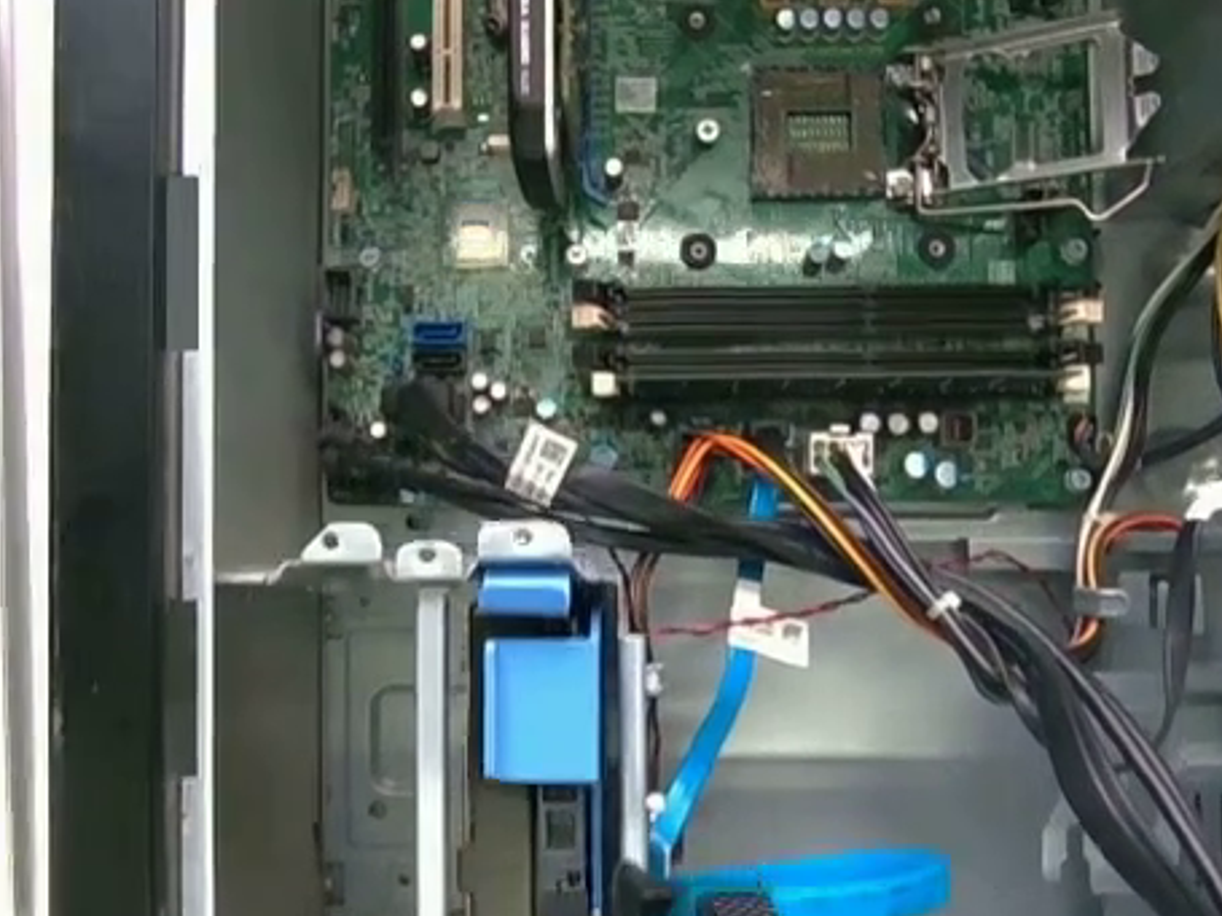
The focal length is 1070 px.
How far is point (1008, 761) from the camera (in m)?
0.35
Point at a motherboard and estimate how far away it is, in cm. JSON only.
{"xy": [702, 151], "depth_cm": 34.1}
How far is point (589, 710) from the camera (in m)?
0.20
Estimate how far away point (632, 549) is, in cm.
28.4
